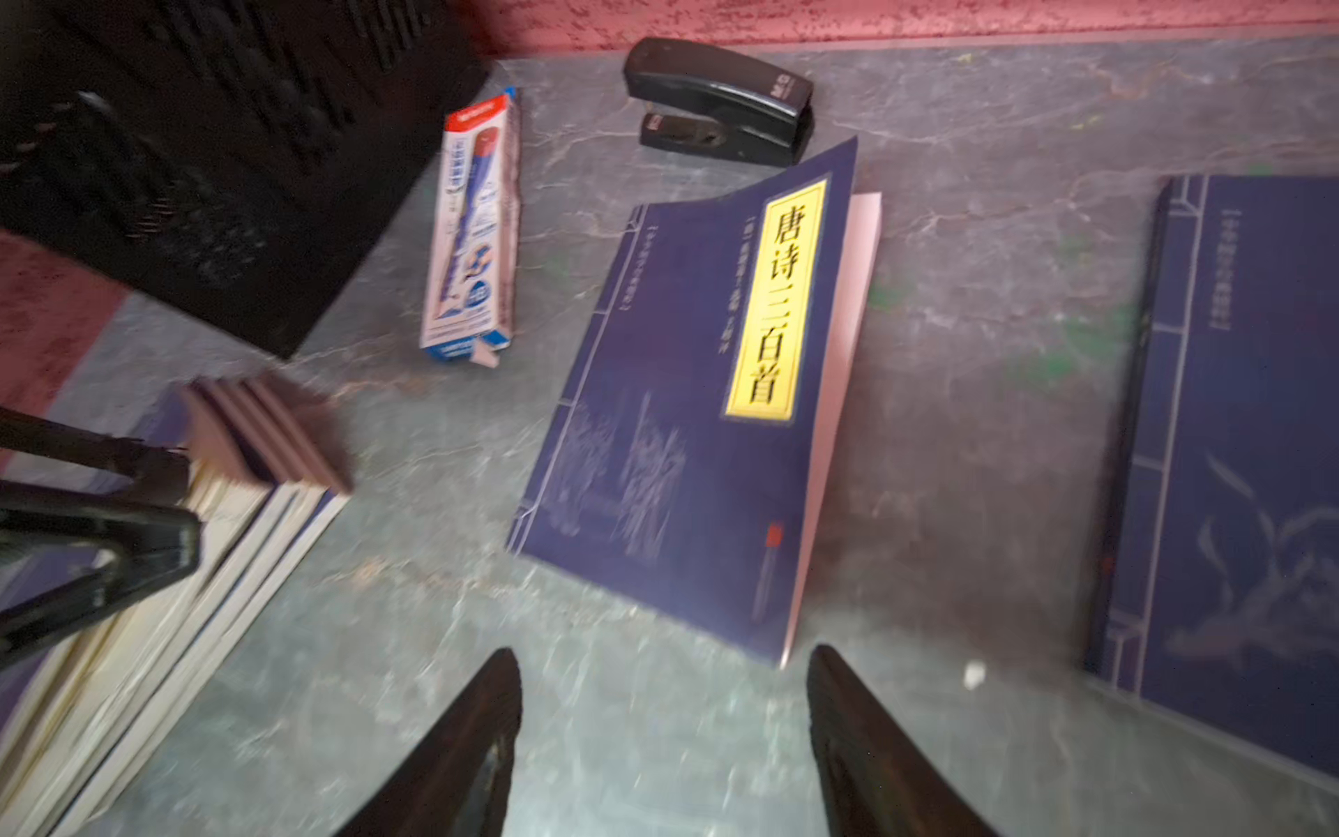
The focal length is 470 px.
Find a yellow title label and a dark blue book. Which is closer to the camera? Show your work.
Yellow title label: pixel (764, 385), depth ≈ 19.0 cm
Dark blue book: pixel (1215, 635), depth ≈ 13.8 cm
Compare the depths: 13.8 < 19.0
Answer: dark blue book
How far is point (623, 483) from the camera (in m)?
0.208
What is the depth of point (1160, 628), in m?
0.143
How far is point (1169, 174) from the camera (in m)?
0.198
